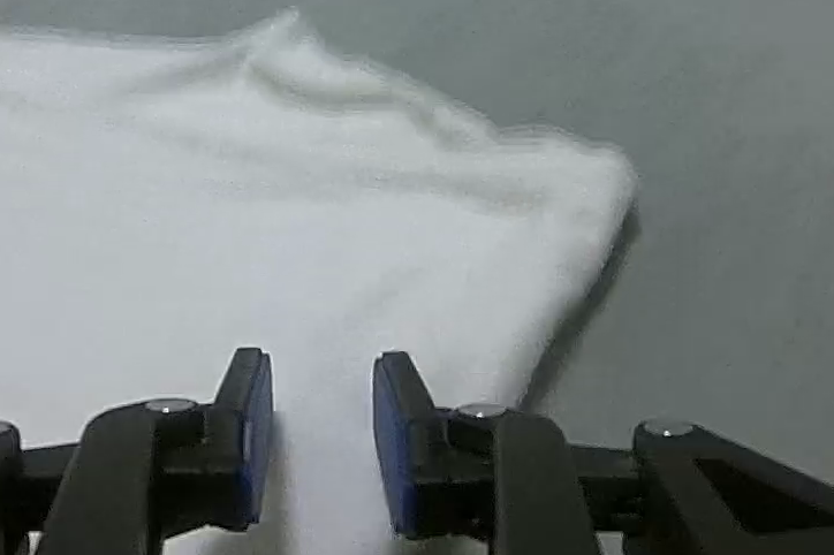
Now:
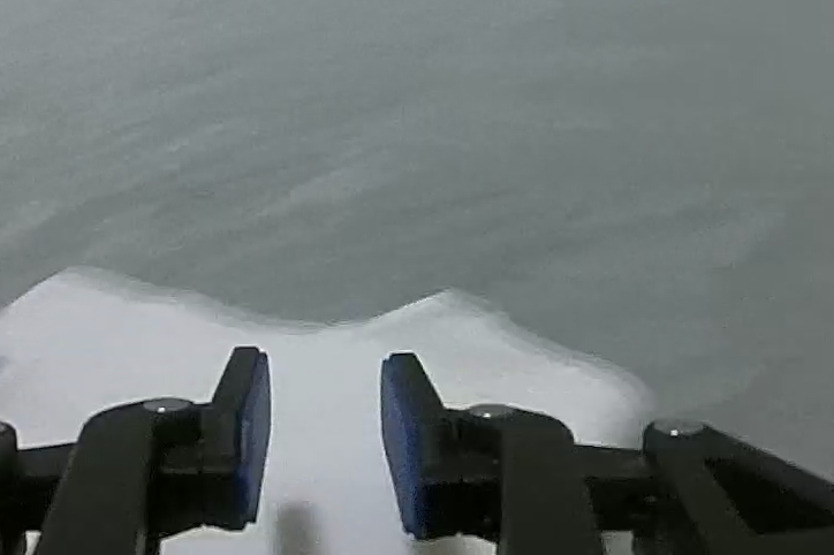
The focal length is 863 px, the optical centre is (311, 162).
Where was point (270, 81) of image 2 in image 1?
out of view
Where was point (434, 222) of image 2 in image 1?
out of view
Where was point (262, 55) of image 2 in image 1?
out of view
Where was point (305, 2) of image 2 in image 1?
out of view
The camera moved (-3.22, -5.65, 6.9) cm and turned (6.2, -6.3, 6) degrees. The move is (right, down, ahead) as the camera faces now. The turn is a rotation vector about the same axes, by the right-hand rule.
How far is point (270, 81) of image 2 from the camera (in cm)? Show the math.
Match in image 1: out of view, so can't triangulate
Depth ≈ 46.7 cm
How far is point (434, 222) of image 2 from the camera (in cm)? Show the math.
Match in image 1: out of view, so can't triangulate
Depth ≈ 31.8 cm
